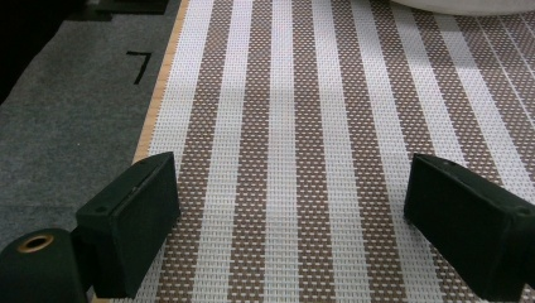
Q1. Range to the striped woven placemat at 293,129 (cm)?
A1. I'd say 12 cm.

